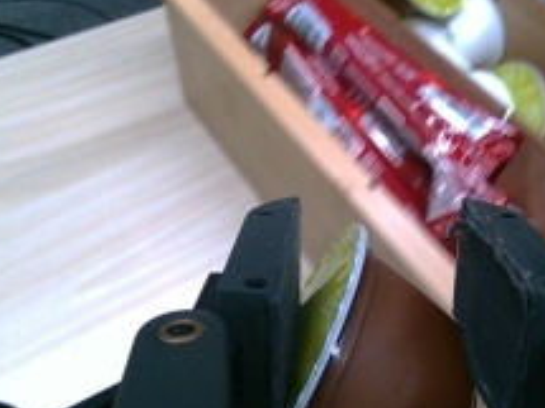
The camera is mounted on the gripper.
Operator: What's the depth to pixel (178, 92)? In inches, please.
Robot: ~13.1 inches
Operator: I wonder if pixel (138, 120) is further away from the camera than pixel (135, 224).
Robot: yes
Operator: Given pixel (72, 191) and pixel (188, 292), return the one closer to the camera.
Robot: pixel (188, 292)
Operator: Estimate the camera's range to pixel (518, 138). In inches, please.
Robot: ~8.2 inches
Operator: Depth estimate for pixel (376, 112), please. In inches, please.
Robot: ~8.4 inches
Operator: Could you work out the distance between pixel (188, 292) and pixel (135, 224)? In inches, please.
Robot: ~1.9 inches
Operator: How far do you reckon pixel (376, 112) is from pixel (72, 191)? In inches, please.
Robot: ~6.5 inches
